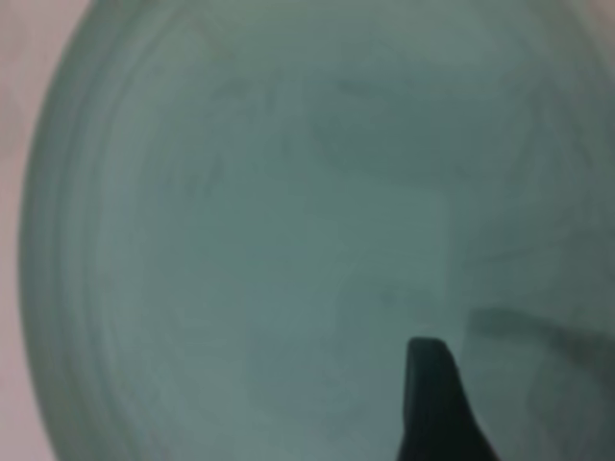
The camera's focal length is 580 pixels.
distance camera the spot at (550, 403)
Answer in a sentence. The spot at (550, 403) sits 0.134 metres from the camera.
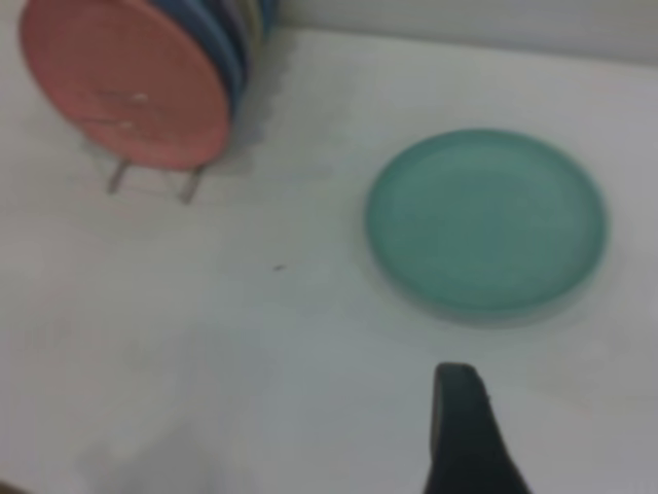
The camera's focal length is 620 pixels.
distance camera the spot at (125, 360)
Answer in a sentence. The spot at (125, 360) sits 0.533 metres from the camera.
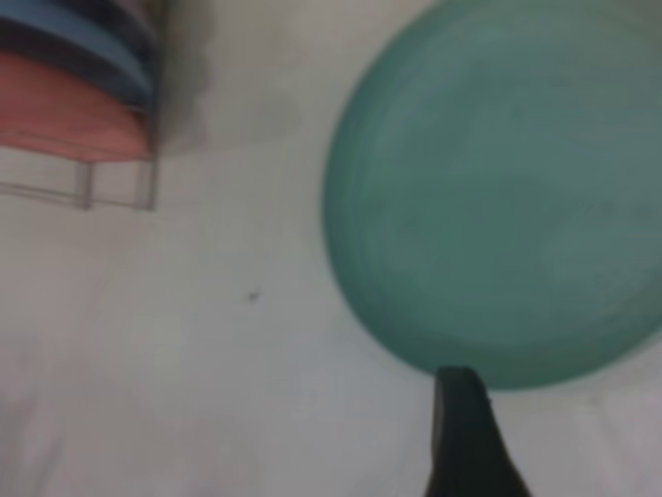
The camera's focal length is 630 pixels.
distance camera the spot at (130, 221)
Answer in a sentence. The spot at (130, 221) sits 0.497 metres from the camera.
